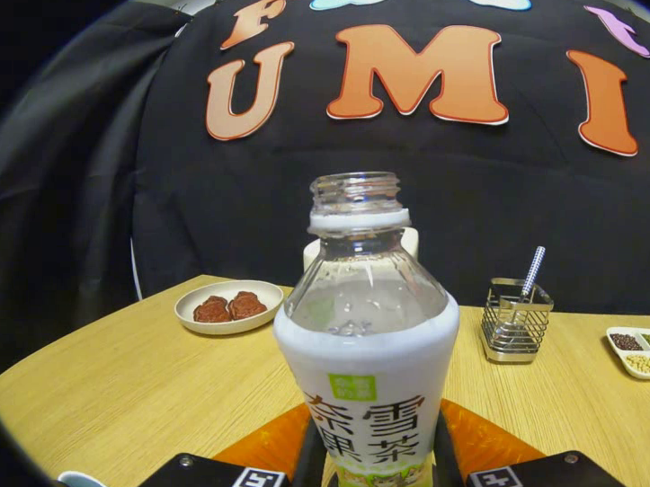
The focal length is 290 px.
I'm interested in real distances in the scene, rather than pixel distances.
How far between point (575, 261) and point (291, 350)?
548 millimetres

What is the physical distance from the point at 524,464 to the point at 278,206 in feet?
2.09

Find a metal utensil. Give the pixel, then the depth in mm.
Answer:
(533,273), 309 mm

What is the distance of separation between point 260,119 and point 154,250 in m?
0.63

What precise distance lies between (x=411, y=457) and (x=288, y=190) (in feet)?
1.95

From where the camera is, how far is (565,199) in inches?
15.02

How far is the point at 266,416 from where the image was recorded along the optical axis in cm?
21.8

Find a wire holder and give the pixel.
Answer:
[515, 321]

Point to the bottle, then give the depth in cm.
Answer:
(369, 376), 6.9 cm

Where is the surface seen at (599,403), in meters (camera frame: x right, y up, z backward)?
(0.261, -0.174, -0.148)

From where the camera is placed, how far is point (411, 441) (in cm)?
8.0

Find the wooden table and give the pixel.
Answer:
(138,394)

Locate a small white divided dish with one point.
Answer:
(647, 353)

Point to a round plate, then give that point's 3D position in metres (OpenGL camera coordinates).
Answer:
(228, 305), at (-0.154, -0.106, -0.438)

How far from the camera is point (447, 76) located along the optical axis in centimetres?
43.0

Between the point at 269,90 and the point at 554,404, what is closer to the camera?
the point at 554,404

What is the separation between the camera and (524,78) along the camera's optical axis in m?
0.37

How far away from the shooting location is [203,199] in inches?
29.61

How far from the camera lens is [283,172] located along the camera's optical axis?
0.62 meters

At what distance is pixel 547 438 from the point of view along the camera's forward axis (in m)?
0.14

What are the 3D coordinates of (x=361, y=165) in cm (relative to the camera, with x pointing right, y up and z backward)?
(6.3, 16.8, -53.3)

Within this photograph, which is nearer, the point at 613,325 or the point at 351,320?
the point at 351,320

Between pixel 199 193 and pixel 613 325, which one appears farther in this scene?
pixel 199 193
